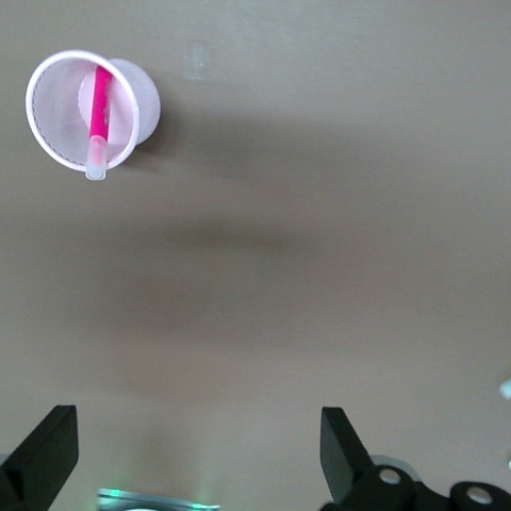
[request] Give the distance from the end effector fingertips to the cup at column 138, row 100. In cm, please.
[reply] 27.3 cm
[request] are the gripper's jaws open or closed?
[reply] open, spread wide apart
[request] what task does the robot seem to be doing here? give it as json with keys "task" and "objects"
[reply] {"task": "probably putting a marker into a cup or taking it out", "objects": ["pink marker", "white cup"]}
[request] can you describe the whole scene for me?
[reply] a white cup with a pink marker in it sits near the top left of a plain grey-beige surface. two black gripper fingers poke in from the bottom corners, with a shiny teal-edged object between them at the bottom edge. most of the surface is bare, with some soft shadows across it.
